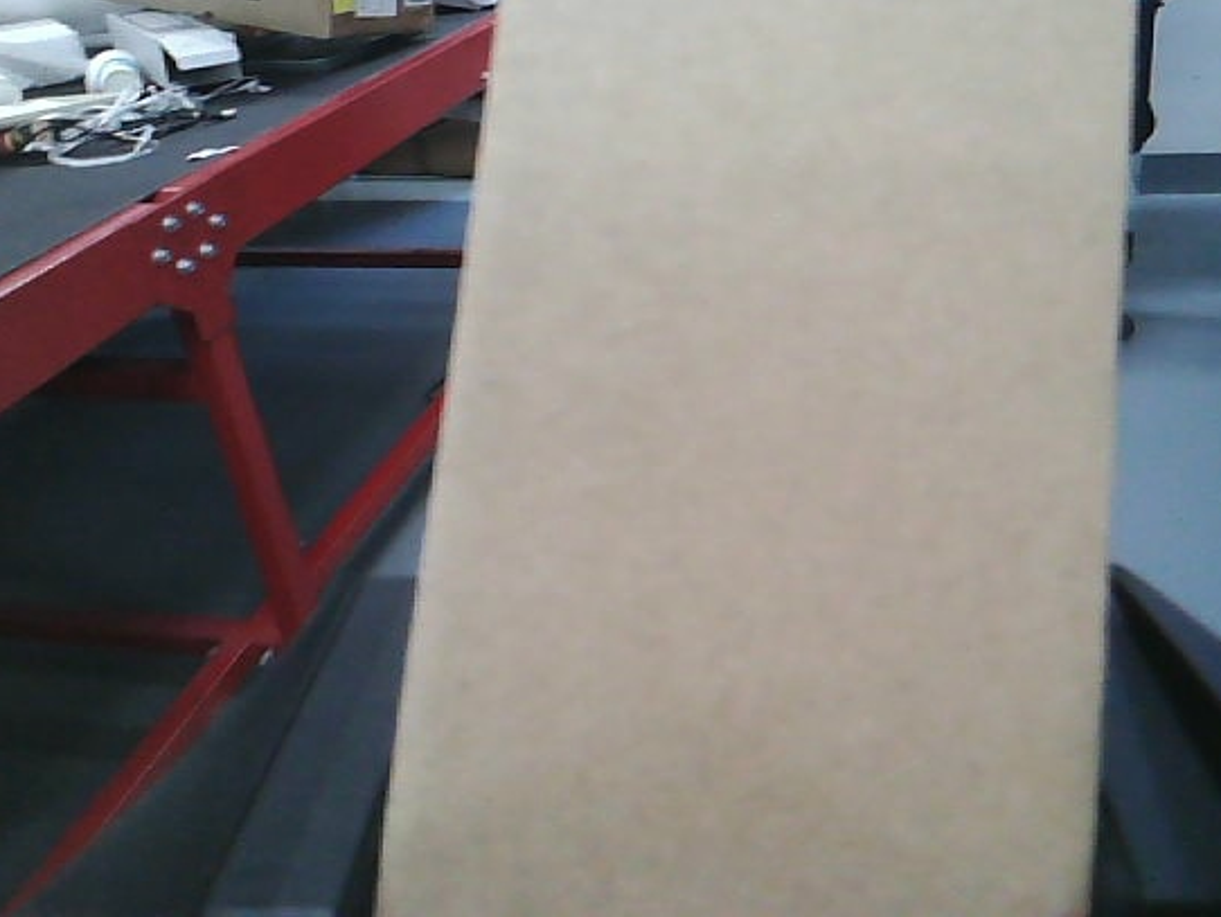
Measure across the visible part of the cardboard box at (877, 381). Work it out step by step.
True span ≈ 4.8 cm
Edge pixels: (451, 361), (1115, 393)
Span in the image = √((1115 − 451)² + (393 − 361)²) = 665 px
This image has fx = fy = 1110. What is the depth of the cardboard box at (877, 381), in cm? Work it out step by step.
Distance = focal length × true span ÷ span in the image = 1110 × 4.8 ÷ 665 = 8.0 cm
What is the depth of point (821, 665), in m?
0.077
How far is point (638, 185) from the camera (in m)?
0.081
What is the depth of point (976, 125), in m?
0.081
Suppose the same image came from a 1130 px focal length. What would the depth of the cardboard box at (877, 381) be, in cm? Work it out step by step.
Distance = focal length × true span ÷ span in the image = 1130 × 4.8 ÷ 665 = 8.2 cm
